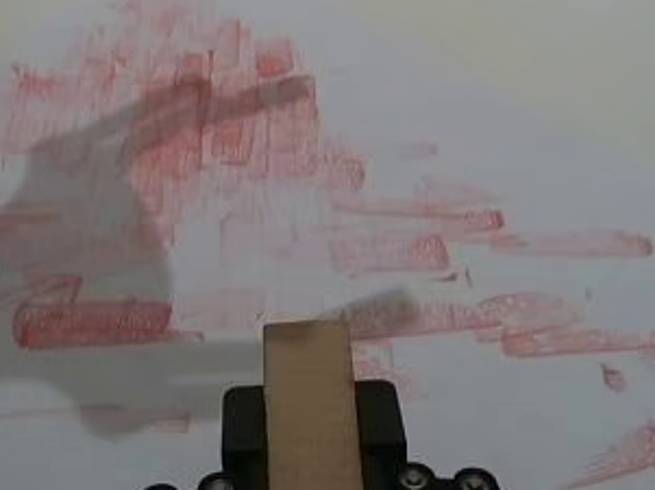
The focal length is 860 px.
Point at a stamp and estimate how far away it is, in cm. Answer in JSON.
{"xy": [312, 438], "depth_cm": 15.2}
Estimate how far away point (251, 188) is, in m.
0.25
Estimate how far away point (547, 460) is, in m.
0.20
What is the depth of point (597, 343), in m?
0.22
